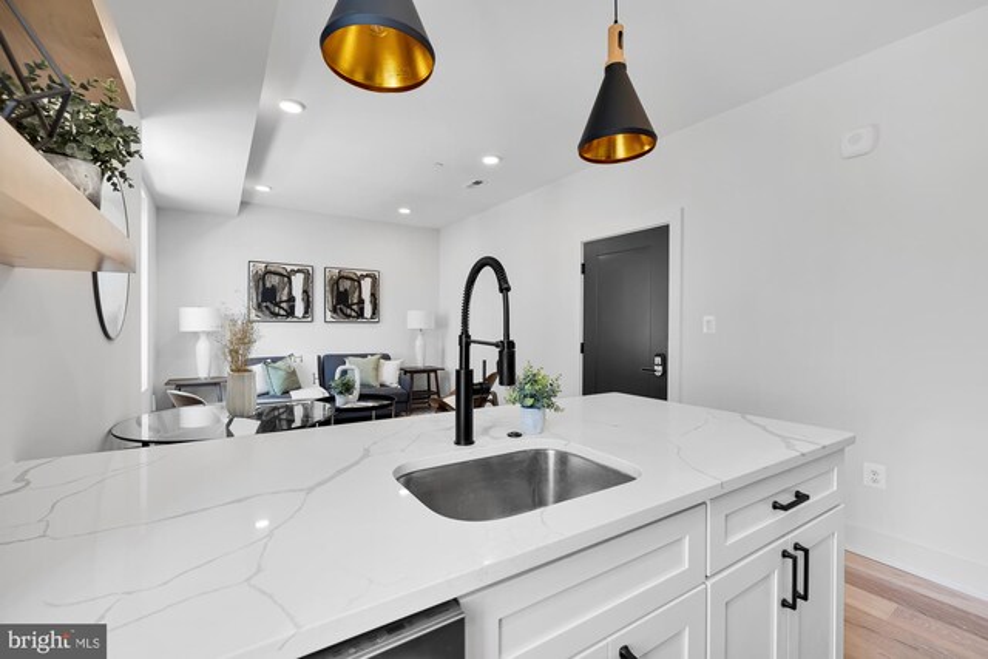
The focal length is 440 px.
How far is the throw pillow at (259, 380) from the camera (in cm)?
465.6
